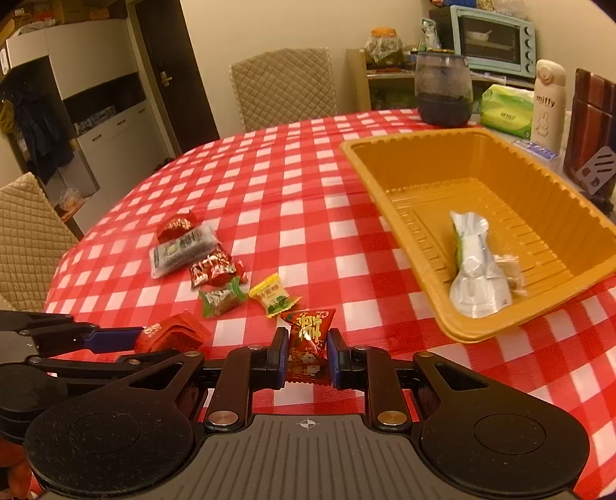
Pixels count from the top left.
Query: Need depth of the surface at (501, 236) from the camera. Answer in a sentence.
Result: The surface at (501, 236) appears at a camera distance of 248 mm.
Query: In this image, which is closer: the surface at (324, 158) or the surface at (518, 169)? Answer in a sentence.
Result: When the surface at (324, 158) and the surface at (518, 169) are compared by distance to the camera, the closer is the surface at (518, 169).
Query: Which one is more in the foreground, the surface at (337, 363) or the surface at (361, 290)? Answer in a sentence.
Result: Between the surface at (361, 290) and the surface at (337, 363), the nearer to the camera turns out to be the surface at (337, 363).
